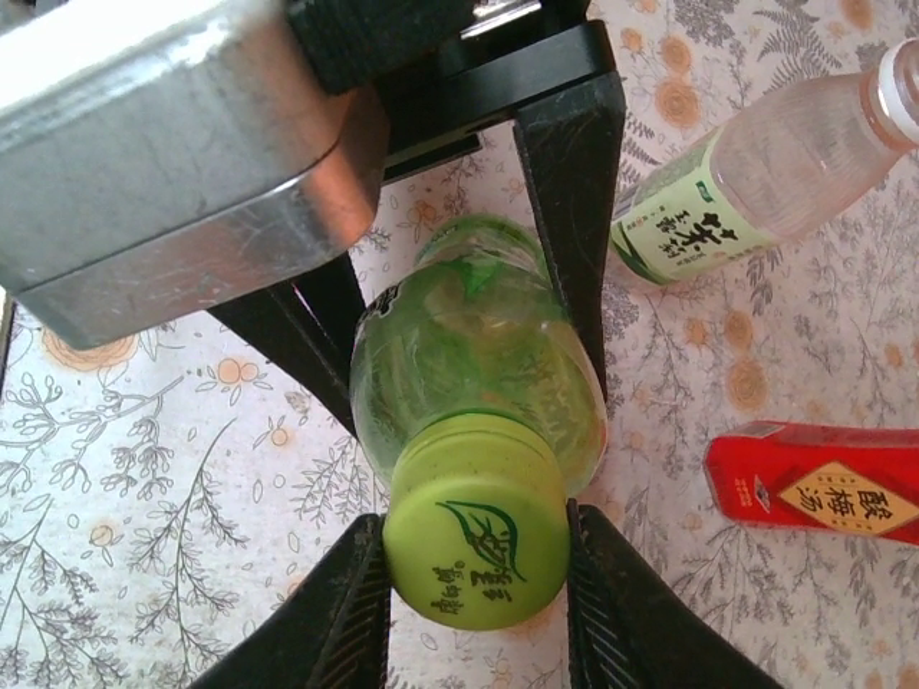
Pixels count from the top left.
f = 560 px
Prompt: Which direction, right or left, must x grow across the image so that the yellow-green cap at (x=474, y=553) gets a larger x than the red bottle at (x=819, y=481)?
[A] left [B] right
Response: A

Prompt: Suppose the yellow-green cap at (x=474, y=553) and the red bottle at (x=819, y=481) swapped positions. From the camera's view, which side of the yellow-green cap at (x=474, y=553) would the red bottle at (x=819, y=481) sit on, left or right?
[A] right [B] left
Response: B

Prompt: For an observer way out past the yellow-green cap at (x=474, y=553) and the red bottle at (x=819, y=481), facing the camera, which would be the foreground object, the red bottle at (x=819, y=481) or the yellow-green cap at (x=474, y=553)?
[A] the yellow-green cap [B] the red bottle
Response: B

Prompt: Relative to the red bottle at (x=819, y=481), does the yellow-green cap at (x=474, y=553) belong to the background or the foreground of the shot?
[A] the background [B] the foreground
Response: B

